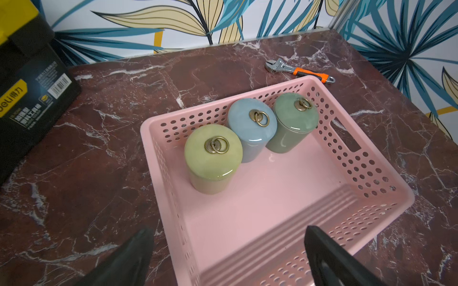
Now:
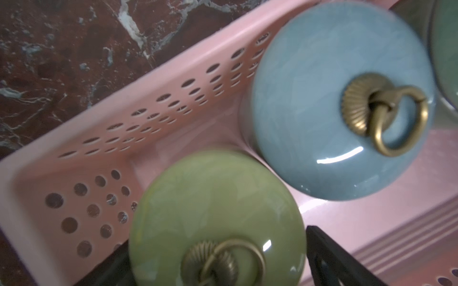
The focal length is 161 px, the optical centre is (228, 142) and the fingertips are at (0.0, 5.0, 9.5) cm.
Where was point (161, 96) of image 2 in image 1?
[191, 115]
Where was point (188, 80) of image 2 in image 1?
[200, 113]
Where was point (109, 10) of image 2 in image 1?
[173, 96]
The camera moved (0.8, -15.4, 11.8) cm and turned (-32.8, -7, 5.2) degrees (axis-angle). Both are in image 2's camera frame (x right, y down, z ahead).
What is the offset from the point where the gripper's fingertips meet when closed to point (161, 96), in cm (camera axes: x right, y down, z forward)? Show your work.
Same point in image 1: (191, 115)
Lens distortion: small
With the camera's turn undone = (191, 115) rotated by (32.8, 7, -5.2) degrees = (195, 2)
Disparity in y = 2 - 96 = -94 px
Pixels from centre = 2 - 142 = -140 px
Depth = (focal length × move down - pixels from centre × move ahead) / disparity = (161 × (-15.4) - (-140) × 11.8) / (-94) = (-2479.4 - (-1652)) / (-94) = -827.4 / (-94) = 8.8 cm
Right of the camera = (x - centre x) × depth / focal length = (161 - 228) × 8.8 / 161 = -3.7 cm
Down from the camera = (y - centre y) × depth / focal length = (96 - 142) × 8.8 / 161 = -2.5 cm
Offset = (right, down, depth) - fingertips = (-3.7, -2.5, 8.8) - (0.0, 5.0, 9.5) = (-3.7, -7.5, -0.7) cm
Would closing now pinch that exact spot? no
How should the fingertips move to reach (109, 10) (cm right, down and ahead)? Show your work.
Same point in image 1: (173, 96)
Lens distortion: small
With the camera's turn undone = (173, 96) rotated by (32.8, 7, -5.2) degrees = (166, -27)
Disparity in x = 166 - 109 = 57 px
Pixels from centre = 166 - 228 = -62 px
Depth = (focal length × move right - pixels from centre × move ahead) / disparity = (161 × 0.8 - (-62) × 11.8) / 57 = (128.8 - (-731.6)) / 57 = 860.4 / 57 = 15.1 cm
Right of the camera ≈ -11.2 cm
Down from the camera ≈ -11.7 cm
Offset = (right, down, depth) - fingertips = (-11.2, -11.7, 15.1) - (0.0, 5.0, 9.5) = (-11.2, -16.7, 5.6) cm
Would closing now pinch that exact spot? no
